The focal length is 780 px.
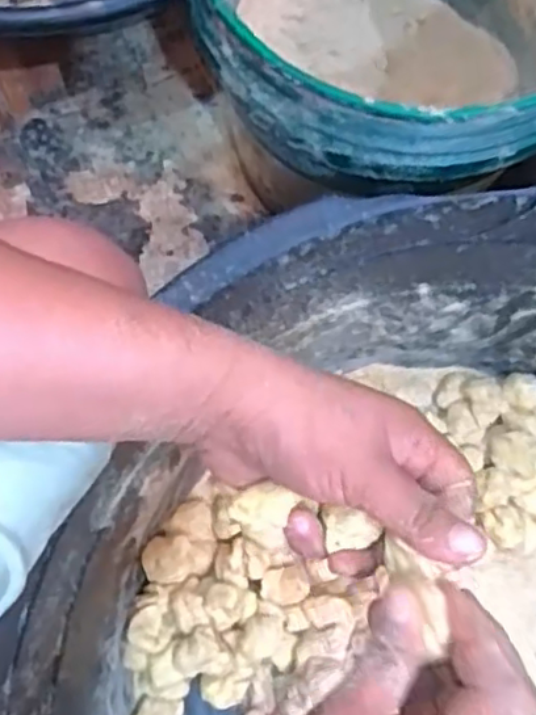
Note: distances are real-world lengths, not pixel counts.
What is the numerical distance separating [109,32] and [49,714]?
624 mm

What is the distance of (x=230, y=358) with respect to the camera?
31.5cm

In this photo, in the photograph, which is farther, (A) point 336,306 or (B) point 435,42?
(B) point 435,42

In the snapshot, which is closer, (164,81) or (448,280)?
(448,280)

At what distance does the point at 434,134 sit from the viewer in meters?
0.450

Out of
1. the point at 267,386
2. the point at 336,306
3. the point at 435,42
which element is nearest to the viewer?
the point at 267,386

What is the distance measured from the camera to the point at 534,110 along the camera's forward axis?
0.445 m

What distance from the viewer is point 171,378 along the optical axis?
0.307m

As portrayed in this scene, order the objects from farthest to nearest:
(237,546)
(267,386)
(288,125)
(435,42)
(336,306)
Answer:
(435,42)
(237,546)
(336,306)
(288,125)
(267,386)

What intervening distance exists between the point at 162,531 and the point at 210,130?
1.286 ft

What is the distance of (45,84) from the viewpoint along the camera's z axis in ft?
2.535

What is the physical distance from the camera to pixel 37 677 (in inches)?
19.18

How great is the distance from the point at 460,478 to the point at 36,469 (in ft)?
0.608

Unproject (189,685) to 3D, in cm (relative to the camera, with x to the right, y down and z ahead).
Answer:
(-6.7, 27.3, 65.4)

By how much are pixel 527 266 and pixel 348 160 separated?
157 mm

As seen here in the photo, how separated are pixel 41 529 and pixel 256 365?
133 mm

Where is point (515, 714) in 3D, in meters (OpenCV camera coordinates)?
(0.087, 0.127, 0.291)

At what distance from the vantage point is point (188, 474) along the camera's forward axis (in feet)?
2.123

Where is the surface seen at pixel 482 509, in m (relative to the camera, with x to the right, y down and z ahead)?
(0.175, 0.125, 0.666)

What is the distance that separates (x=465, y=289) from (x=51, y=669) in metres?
0.389

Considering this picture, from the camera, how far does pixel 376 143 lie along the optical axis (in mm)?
466

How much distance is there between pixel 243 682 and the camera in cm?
65.0
